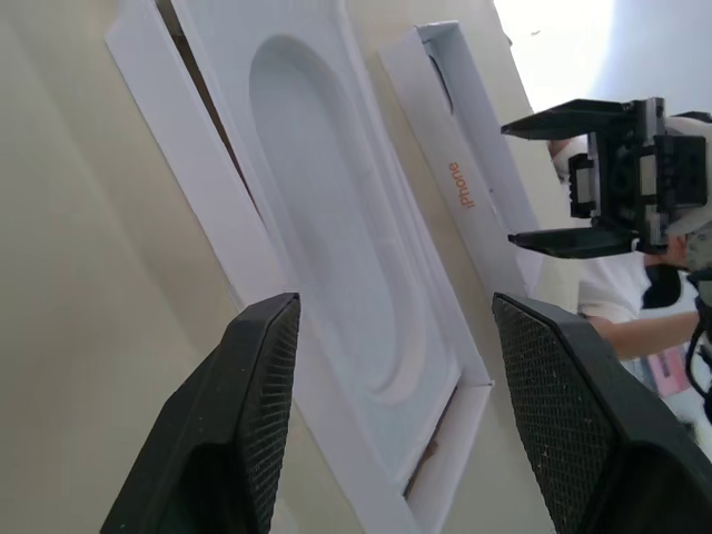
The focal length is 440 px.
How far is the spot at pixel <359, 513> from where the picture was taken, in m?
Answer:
0.15 meters.
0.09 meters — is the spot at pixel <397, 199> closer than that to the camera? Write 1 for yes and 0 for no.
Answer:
0
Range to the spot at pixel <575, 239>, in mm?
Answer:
233 millimeters.
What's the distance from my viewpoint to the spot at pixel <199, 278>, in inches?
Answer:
5 inches.
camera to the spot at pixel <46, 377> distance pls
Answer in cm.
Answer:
9 centimeters.
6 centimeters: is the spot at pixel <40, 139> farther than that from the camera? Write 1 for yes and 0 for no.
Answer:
1
